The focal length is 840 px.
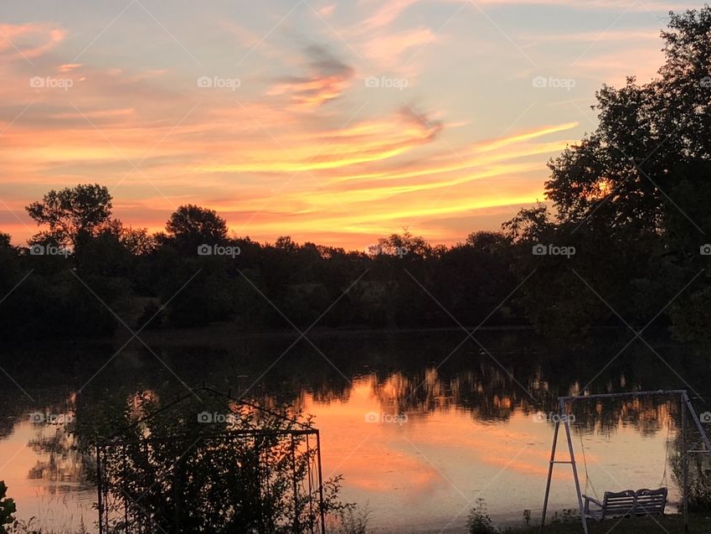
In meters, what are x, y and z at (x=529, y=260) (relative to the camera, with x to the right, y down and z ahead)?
(4.84, -0.19, 23.18)

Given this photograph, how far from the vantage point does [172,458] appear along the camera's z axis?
45.6 ft

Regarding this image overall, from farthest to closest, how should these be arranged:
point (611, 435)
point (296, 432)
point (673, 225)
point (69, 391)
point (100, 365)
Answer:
point (100, 365) → point (69, 391) → point (611, 435) → point (673, 225) → point (296, 432)

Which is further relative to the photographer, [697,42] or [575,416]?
[575,416]

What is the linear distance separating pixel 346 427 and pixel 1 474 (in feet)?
41.9

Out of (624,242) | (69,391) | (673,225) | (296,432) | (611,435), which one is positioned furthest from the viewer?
(69,391)

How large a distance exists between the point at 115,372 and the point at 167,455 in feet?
140

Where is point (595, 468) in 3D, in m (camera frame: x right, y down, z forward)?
(6.85, 5.75, 23.87)

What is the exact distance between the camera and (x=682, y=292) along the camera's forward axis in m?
22.5

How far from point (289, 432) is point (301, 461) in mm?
1005

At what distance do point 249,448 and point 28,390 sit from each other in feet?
120

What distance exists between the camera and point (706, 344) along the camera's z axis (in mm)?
20570

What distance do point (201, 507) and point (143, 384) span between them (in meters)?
31.8

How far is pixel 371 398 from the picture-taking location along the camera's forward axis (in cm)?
4140

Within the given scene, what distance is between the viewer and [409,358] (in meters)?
63.0

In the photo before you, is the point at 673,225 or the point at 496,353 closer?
the point at 673,225

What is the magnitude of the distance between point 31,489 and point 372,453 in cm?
1028

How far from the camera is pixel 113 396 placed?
15903 millimetres

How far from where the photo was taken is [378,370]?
54.7m

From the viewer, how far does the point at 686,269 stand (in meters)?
22.3

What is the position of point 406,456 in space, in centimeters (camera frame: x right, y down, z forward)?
(162, 598, 2648)

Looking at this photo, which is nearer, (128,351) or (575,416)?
(575,416)

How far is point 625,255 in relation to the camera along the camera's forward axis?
2326 centimetres
